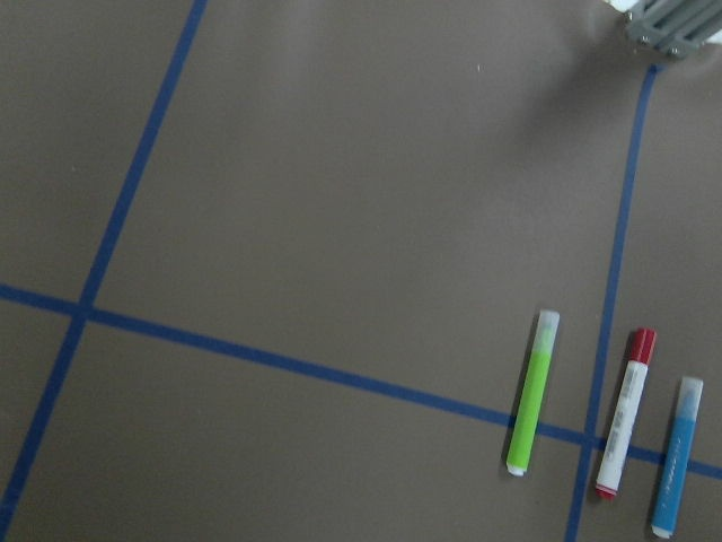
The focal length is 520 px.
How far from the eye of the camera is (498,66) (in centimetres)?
46.3

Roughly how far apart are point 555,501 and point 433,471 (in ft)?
0.341

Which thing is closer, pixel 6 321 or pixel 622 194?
pixel 6 321

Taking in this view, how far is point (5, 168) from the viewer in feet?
1.225

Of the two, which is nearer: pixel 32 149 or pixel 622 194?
pixel 32 149

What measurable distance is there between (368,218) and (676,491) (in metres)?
0.332

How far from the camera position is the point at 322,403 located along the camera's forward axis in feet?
1.282

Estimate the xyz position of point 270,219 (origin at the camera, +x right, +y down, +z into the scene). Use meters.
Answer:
(-0.070, -0.041, 0.404)

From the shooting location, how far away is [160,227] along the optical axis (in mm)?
388

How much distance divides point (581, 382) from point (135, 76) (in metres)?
0.431

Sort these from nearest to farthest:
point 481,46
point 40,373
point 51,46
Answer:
point 40,373
point 51,46
point 481,46

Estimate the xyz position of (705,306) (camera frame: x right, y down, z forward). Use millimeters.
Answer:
(308, 30, 467)

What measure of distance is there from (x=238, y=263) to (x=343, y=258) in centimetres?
8.0

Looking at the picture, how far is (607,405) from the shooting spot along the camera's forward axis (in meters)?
0.435

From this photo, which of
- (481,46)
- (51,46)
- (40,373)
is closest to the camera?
(40,373)

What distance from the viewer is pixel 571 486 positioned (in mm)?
418

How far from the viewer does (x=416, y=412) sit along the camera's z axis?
403 millimetres

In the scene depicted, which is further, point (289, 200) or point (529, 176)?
point (529, 176)

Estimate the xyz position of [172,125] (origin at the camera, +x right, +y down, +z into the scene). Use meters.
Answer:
(-0.145, -0.113, 0.401)

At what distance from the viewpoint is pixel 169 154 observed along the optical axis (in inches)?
15.64

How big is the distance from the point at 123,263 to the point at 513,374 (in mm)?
312

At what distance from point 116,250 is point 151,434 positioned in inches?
5.25

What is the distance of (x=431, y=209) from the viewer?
43.1cm
